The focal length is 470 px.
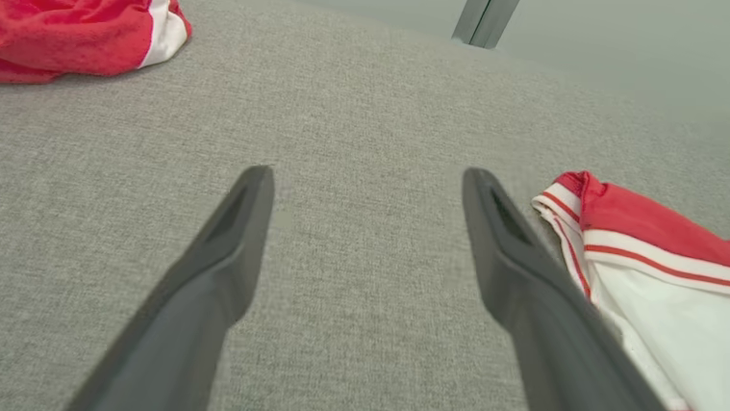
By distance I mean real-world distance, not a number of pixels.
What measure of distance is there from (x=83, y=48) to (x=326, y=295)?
0.18 meters

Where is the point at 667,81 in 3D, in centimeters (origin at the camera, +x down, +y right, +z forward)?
(-20.7, 50.4, 76.8)

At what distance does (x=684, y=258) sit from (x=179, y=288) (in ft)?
0.83

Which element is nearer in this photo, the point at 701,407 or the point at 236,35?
the point at 701,407

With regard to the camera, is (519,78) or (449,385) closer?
(449,385)

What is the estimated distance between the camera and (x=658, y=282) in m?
0.23

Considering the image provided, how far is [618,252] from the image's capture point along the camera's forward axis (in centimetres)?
23.8

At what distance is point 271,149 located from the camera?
247 mm

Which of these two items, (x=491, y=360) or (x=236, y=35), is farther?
(x=236, y=35)

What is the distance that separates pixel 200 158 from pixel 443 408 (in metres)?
0.16

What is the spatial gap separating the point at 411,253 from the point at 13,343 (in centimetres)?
16.0

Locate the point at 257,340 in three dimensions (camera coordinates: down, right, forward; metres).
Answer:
(0.051, -0.041, 0.183)

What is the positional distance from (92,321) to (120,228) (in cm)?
4.1

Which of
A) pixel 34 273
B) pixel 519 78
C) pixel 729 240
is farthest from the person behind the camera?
pixel 519 78

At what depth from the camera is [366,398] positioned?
18.2cm

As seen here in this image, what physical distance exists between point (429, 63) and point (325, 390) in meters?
0.27

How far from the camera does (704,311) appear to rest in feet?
0.75

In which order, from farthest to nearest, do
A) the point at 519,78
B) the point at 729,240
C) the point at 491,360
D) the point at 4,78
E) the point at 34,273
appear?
the point at 519,78 → the point at 729,240 → the point at 4,78 → the point at 491,360 → the point at 34,273

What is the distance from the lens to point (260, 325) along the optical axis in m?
0.19

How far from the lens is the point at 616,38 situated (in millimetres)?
716

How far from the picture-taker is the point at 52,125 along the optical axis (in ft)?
0.73

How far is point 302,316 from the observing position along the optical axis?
0.635 feet

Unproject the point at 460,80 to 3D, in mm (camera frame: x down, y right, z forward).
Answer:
(-97, 74, 357)
